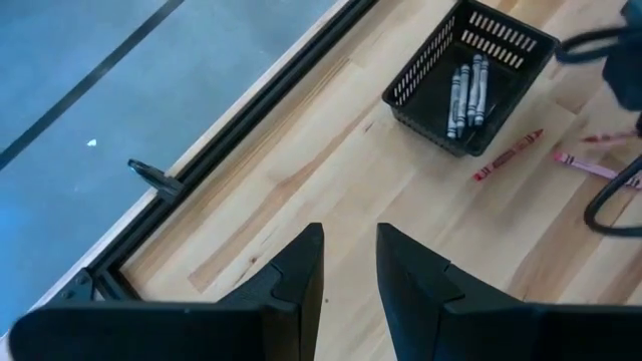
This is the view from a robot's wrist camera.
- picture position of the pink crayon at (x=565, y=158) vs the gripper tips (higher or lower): higher
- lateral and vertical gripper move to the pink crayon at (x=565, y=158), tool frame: right by 24.3 centimeters, down by 3.6 centimeters
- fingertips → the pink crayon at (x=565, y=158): 33.7 centimeters
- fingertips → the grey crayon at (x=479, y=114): 31.0 centimeters
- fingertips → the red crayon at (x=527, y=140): 32.5 centimeters
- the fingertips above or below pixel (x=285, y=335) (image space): above
